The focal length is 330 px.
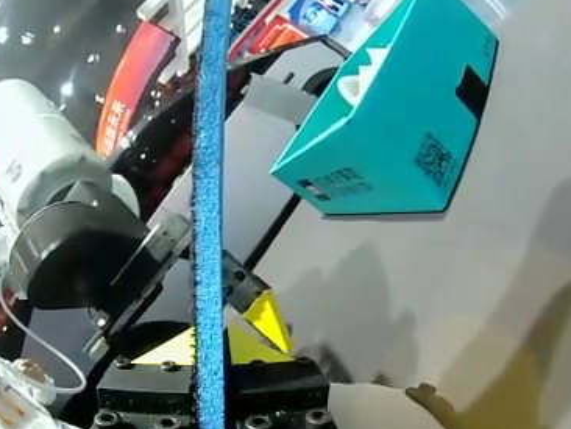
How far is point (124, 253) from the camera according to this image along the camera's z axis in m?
0.190

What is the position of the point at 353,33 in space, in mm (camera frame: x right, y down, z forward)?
(1538, -3585, 5911)

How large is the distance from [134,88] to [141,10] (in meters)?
1.745

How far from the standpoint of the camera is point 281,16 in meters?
6.399

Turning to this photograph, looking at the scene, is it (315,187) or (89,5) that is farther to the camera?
(89,5)

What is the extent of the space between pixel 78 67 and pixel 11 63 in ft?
4.919

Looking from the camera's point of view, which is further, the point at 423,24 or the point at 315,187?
the point at 315,187

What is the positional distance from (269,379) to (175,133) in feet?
9.142

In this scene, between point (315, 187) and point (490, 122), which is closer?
point (490, 122)

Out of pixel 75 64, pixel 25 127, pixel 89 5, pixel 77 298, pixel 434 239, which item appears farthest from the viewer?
pixel 75 64

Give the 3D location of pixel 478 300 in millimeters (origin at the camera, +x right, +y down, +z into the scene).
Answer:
(148, 62, 213)

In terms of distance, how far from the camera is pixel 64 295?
160 mm

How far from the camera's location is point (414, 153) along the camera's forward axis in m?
0.307

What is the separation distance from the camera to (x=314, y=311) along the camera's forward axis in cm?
43.8

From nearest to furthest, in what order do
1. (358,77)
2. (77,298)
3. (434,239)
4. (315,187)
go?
(77,298)
(434,239)
(315,187)
(358,77)

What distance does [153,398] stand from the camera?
67 mm

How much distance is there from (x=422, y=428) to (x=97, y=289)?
19.9 centimetres

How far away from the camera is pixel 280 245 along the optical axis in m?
0.825

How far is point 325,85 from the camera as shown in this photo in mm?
2750

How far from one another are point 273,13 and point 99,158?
24.924 feet

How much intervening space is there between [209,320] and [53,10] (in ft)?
20.472

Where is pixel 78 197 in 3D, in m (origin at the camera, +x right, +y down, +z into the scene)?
(-0.138, -0.012, 0.191)

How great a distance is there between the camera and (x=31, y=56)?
155.36 inches
